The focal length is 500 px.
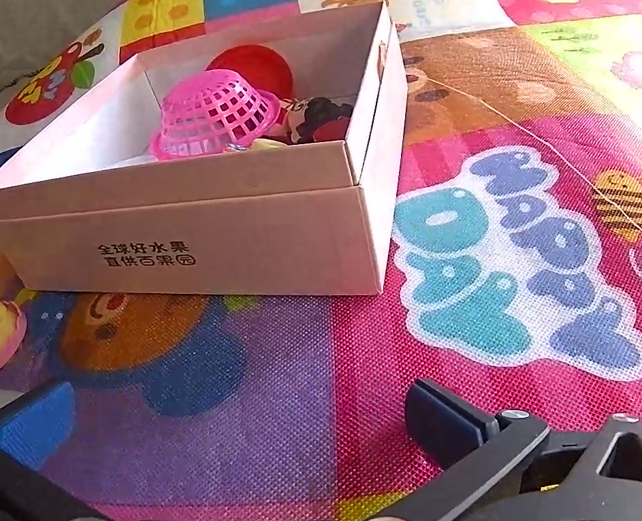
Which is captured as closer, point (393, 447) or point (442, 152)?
point (393, 447)

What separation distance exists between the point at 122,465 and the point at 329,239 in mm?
112

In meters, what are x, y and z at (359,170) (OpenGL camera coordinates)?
(0.013, 0.030, -0.171)

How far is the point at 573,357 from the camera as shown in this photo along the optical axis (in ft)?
0.525

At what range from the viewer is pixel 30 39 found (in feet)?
3.920

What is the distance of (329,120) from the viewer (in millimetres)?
281

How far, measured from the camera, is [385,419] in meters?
0.160

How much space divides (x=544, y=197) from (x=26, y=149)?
0.278 metres

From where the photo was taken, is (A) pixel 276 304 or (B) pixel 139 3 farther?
(B) pixel 139 3

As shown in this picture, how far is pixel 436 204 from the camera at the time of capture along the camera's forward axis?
0.241 meters

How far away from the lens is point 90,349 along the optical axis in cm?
21.3

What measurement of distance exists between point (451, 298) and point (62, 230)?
0.174 m

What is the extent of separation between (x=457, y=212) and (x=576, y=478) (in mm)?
175

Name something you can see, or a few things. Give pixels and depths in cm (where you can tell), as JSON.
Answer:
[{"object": "pink basket", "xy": [216, 114], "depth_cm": 26.9}, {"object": "red toy", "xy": [251, 68]}, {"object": "cardboard box", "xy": [192, 237], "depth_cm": 19.9}]

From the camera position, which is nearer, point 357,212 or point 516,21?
point 357,212

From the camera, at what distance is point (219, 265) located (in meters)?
0.207

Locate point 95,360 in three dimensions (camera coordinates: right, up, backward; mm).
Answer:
(-99, -45, -208)

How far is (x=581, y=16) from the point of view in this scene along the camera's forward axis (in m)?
0.412
